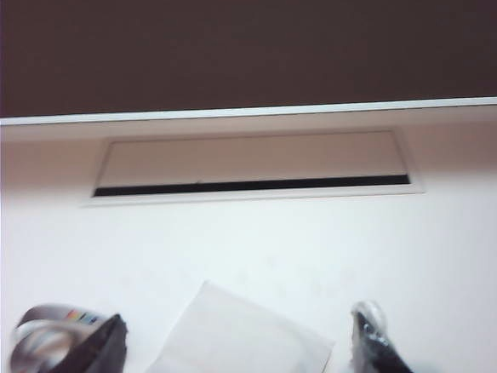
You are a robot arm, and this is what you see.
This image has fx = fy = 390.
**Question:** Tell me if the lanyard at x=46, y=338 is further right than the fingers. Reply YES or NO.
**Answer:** NO

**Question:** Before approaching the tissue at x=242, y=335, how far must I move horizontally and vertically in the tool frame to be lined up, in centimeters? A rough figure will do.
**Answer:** left 2 cm / down 22 cm

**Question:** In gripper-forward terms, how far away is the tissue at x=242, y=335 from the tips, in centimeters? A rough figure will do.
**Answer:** 15 cm

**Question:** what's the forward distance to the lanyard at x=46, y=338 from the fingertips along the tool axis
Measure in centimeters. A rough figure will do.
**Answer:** 14 cm

